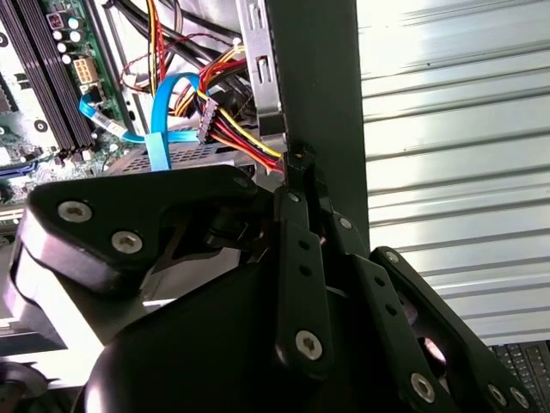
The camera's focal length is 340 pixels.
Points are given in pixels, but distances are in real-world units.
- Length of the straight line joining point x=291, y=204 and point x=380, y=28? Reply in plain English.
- Approximately 0.249 metres.
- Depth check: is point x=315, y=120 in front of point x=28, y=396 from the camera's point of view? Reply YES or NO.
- YES
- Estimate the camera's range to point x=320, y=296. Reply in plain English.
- It's roughly 0.079 metres from the lens.
